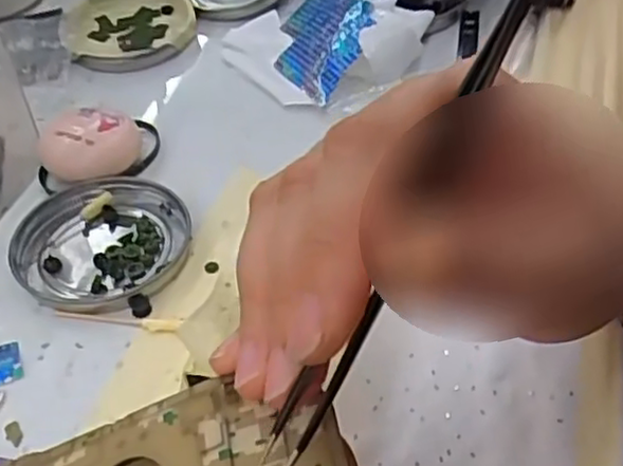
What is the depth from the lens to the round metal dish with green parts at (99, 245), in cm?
33.1
